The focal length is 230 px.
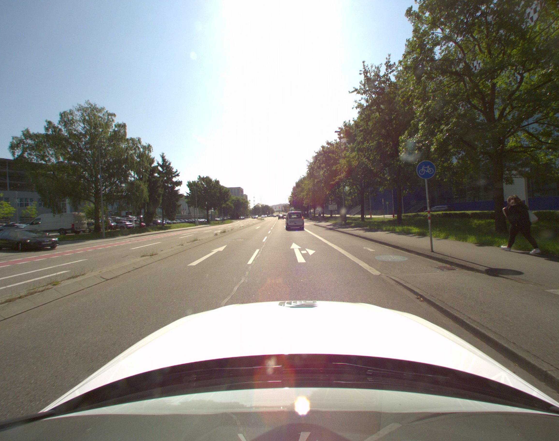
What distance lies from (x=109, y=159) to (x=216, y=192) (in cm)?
3918

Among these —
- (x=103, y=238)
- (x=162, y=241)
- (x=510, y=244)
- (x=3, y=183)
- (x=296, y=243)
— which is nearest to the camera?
(x=510, y=244)

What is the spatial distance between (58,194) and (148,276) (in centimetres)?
2716

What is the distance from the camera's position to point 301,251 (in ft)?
30.1

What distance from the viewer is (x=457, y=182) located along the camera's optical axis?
1821 cm

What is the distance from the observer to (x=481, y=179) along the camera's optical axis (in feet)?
48.6

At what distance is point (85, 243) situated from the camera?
70.5ft

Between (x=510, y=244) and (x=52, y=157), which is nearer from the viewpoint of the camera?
(x=510, y=244)

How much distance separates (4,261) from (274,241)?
42.4 ft

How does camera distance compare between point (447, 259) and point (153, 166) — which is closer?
point (447, 259)

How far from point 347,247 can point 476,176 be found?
12.6m

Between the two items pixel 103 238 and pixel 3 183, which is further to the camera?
pixel 3 183

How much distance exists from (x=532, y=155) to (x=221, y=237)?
64.7 feet

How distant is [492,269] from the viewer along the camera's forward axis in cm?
492

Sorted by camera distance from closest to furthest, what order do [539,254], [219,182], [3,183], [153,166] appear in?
[539,254]
[153,166]
[219,182]
[3,183]

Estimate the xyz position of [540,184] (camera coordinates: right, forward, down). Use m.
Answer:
(14.83, 12.25, -2.00)

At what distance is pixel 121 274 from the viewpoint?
661 cm

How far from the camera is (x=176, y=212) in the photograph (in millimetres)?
45623

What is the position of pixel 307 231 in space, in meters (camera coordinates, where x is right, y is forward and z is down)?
(2.44, 20.01, 0.89)

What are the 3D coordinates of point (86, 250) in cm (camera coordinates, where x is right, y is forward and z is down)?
(-1128, 1461, 172)

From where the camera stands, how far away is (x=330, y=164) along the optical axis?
27.1 meters

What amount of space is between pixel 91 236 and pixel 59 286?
84.2 feet

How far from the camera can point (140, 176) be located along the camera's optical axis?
106ft
